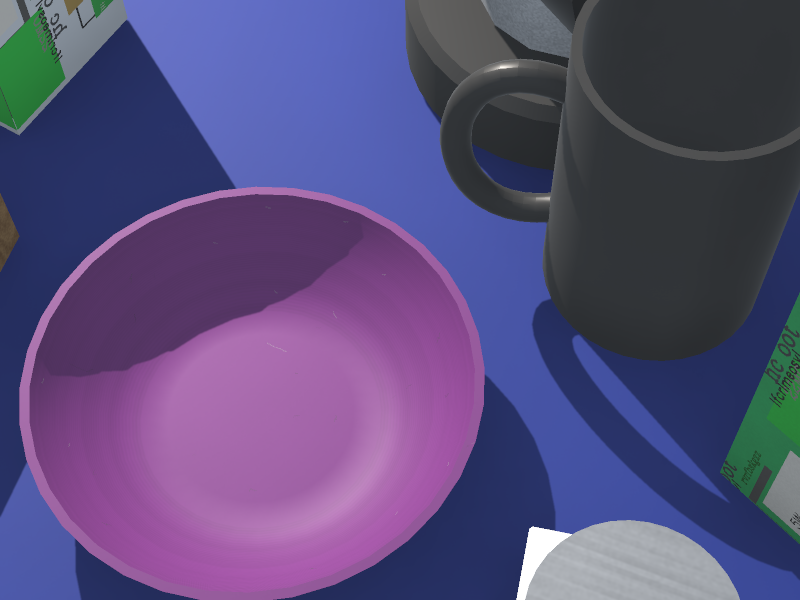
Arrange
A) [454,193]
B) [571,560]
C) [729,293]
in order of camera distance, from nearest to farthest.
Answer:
[571,560] < [729,293] < [454,193]

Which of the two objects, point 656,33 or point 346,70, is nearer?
point 656,33

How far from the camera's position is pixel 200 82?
535mm

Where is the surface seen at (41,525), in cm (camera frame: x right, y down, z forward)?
(-11.2, 7.1, 44.6)

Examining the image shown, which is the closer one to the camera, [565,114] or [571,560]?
[571,560]

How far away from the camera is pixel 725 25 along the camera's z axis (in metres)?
0.432

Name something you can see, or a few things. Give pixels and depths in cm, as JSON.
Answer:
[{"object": "mug", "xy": [638, 199], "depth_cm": 40.0}]

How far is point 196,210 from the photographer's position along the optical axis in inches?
18.55

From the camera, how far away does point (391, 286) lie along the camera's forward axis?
469 millimetres

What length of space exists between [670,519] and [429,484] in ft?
0.257

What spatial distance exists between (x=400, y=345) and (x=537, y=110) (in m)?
0.094

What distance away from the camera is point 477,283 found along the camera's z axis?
1.603 feet

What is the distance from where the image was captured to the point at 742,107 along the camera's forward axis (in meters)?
0.455

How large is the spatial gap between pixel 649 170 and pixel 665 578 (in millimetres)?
208

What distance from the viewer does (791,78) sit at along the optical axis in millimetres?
425

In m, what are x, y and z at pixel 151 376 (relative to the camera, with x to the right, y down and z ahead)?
(-0.081, 0.025, 0.467)

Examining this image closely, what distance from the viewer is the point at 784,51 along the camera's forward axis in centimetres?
42.2

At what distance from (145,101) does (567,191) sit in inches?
7.14
